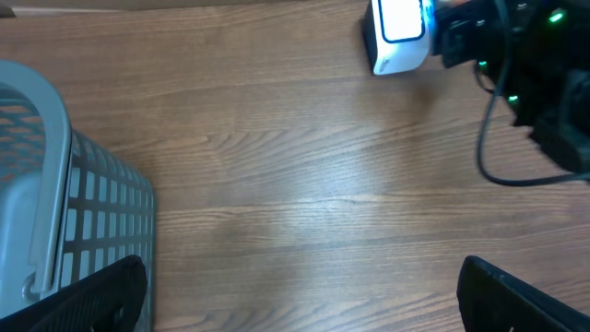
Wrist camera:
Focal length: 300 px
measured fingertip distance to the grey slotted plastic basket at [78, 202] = 9.8 inches
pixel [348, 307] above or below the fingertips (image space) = below
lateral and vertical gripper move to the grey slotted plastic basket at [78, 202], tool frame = 7.4 inches to the left, then 2.7 inches down
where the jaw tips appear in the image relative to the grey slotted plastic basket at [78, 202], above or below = below
